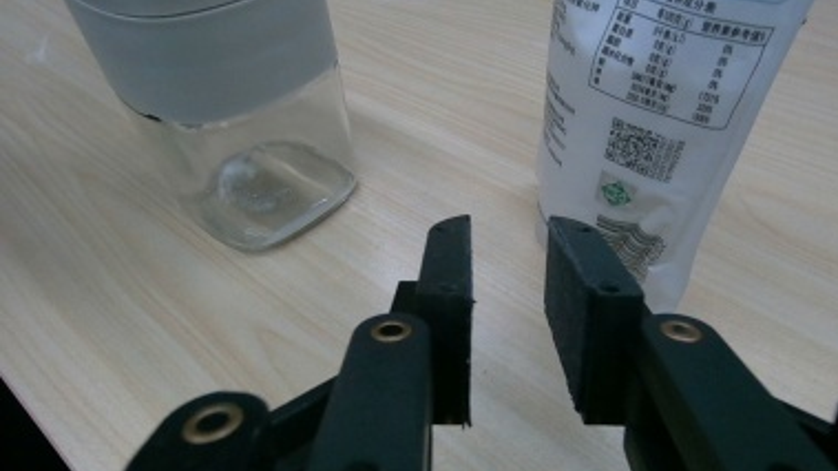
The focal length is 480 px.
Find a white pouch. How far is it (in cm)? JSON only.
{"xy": [675, 29], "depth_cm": 11.5}
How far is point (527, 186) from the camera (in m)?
0.241
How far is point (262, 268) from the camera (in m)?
0.202
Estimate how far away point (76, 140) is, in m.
0.260
